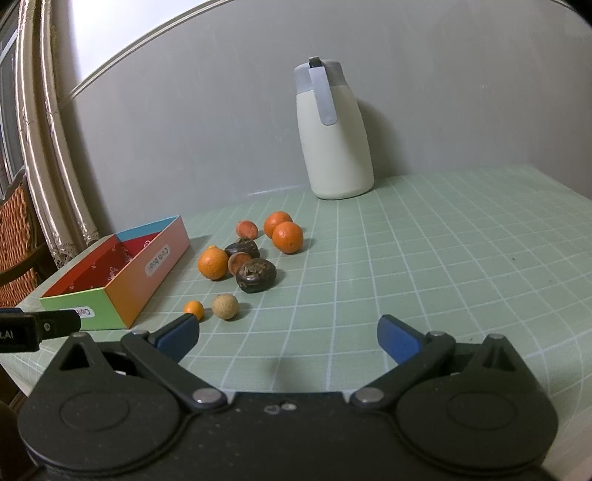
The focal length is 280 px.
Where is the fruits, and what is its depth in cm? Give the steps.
Position in the image: (244, 259)
Opposite edges: (228, 270), (245, 253)
Span in the image = sqrt((245 - 228)**2 + (270 - 253)**2) = 24 px
Real span ~ 2.8 cm
Distance from the camera = focal length * real span / span in the image = 280 * 2.8 / 24 = 32.7 cm
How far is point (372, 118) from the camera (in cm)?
53.2
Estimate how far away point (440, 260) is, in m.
0.252
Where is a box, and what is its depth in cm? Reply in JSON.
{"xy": [122, 292], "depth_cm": 27.3}
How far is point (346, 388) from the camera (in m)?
0.150
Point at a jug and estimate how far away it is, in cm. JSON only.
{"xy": [335, 147], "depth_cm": 45.3}
